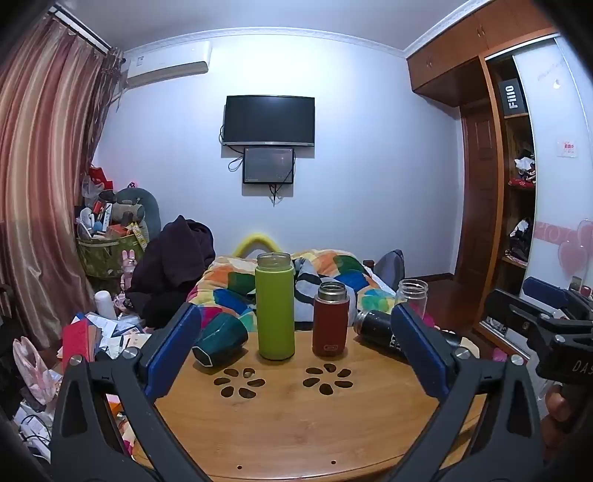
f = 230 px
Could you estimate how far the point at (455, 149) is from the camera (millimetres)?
around 2013 millimetres

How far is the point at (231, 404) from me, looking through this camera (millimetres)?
around 243 millimetres

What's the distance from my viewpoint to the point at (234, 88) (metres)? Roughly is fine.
around 1.61 metres

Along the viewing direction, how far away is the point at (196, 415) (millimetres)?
around 210 millimetres

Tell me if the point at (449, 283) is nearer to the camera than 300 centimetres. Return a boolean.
true

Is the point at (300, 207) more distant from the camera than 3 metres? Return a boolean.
false

